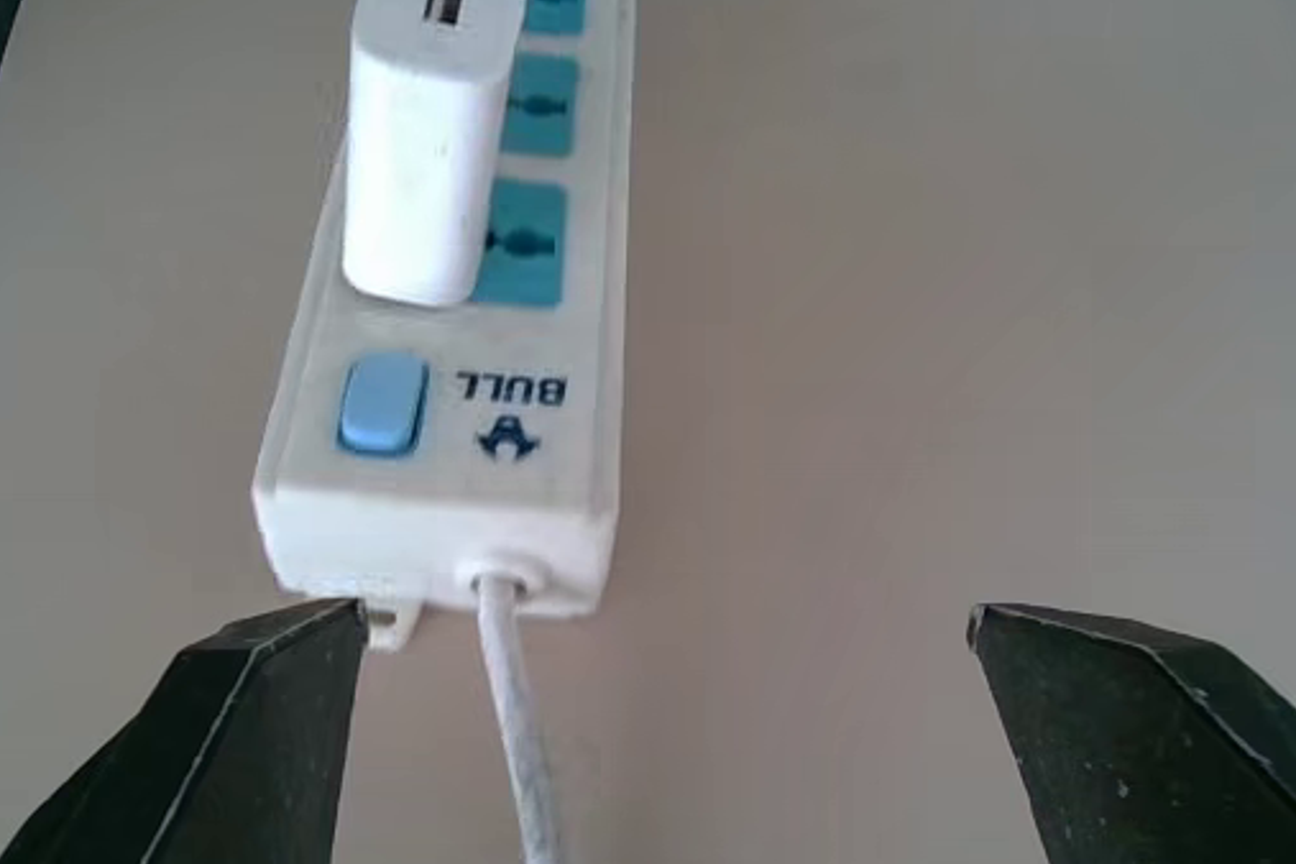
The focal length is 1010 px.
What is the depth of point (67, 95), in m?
0.251
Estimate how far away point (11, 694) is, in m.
0.175
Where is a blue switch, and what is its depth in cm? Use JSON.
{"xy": [382, 405], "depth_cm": 16.2}
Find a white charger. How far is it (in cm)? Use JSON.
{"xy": [423, 113], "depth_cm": 14.6}
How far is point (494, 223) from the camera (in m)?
0.189
